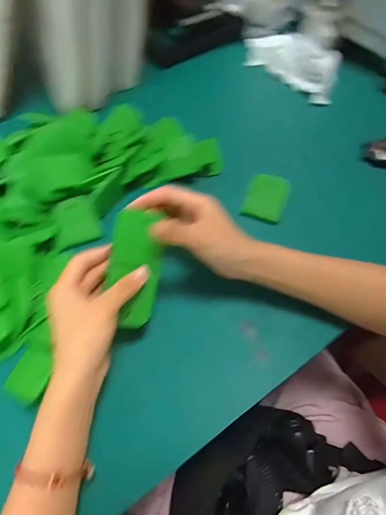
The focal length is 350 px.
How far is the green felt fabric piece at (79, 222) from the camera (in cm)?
42.1
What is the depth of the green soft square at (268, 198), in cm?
44.0
